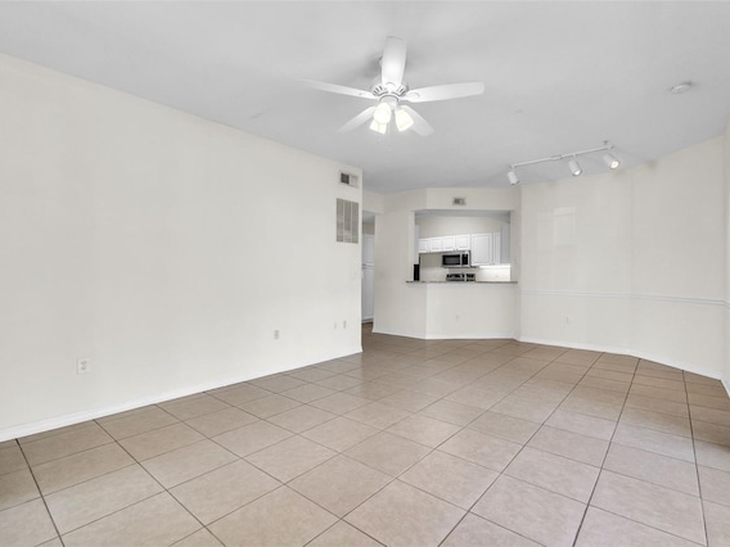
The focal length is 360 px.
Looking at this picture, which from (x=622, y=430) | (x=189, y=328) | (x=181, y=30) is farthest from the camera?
(x=189, y=328)

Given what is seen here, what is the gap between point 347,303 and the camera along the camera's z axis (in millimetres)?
5231

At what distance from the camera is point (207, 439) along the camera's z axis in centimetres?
263

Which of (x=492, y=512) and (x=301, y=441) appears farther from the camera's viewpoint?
(x=301, y=441)

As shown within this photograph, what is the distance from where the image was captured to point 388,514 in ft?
5.91

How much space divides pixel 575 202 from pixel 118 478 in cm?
638

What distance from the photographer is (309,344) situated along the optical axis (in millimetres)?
4700

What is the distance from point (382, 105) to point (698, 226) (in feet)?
14.0

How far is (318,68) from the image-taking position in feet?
8.80

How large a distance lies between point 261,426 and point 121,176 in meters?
2.40

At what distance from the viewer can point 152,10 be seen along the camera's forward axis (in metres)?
2.15

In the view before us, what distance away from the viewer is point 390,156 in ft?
15.5

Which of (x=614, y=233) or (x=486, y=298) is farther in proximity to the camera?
(x=486, y=298)

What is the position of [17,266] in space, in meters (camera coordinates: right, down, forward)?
(-2.47, -0.05, 2.63)

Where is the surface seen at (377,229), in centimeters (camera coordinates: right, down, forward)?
(25, -88, 715)

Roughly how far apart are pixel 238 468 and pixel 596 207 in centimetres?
586

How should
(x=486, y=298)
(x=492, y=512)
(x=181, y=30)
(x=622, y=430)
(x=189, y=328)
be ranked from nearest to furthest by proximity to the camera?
1. (x=492, y=512)
2. (x=181, y=30)
3. (x=622, y=430)
4. (x=189, y=328)
5. (x=486, y=298)

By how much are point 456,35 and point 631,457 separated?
2979 millimetres

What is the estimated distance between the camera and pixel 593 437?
2.63 meters

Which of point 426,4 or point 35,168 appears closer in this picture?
point 426,4

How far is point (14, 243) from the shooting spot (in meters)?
2.62

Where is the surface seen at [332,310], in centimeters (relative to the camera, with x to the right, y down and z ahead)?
(-45, 51, 501)

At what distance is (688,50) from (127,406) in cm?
505
